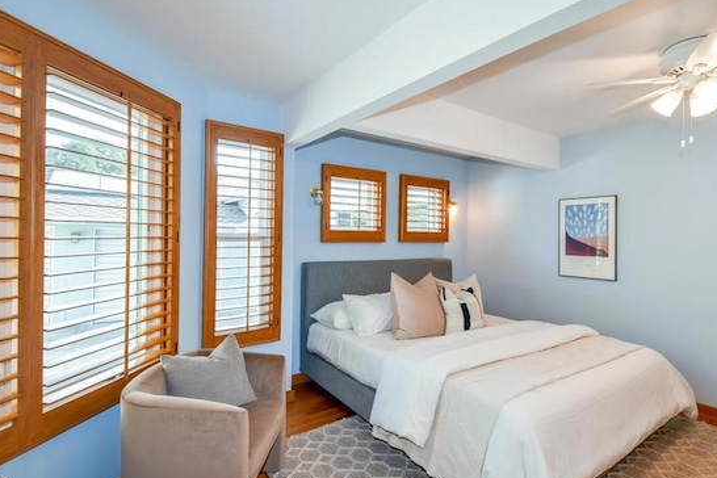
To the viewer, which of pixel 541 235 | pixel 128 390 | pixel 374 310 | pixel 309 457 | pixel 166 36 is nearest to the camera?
pixel 128 390

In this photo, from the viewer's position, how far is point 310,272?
360 cm

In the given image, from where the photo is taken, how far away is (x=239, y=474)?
1.62 metres

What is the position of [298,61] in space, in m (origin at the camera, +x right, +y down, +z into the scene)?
(-0.37, -1.11, 2.32)

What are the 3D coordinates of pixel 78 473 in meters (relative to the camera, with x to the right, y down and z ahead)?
(-1.36, 1.14, 1.90)

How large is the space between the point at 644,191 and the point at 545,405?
261cm

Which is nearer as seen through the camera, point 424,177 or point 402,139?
point 402,139

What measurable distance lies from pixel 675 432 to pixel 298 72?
3796 mm

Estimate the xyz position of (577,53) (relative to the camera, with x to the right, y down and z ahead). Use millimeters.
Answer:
(1277, -1084, 2091)

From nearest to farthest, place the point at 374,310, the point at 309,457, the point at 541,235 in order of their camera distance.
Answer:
1. the point at 309,457
2. the point at 374,310
3. the point at 541,235

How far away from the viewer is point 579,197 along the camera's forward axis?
12.5 feet

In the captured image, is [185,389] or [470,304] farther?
[470,304]

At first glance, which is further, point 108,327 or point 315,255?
point 315,255

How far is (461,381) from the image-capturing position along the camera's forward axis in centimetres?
213

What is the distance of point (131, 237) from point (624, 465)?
3350 mm

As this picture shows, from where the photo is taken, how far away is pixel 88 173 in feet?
6.18

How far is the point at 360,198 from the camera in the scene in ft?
13.2

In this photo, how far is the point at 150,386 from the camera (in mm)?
1873

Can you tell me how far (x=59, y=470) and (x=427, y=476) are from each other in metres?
1.91

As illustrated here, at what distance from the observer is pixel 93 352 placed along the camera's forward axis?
190 cm

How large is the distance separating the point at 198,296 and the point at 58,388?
105 centimetres

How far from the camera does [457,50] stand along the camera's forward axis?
153 centimetres

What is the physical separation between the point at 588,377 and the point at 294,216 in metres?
2.67
